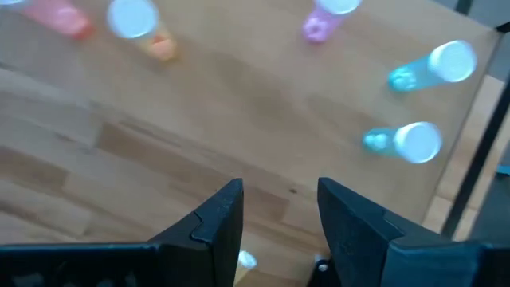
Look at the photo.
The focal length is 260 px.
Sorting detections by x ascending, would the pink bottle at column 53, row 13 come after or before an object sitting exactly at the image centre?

before

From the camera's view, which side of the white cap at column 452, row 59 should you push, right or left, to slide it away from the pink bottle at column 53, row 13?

left

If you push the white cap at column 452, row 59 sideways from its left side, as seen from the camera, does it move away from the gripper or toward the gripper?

away from the gripper

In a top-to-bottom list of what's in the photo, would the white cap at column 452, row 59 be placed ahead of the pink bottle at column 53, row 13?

no

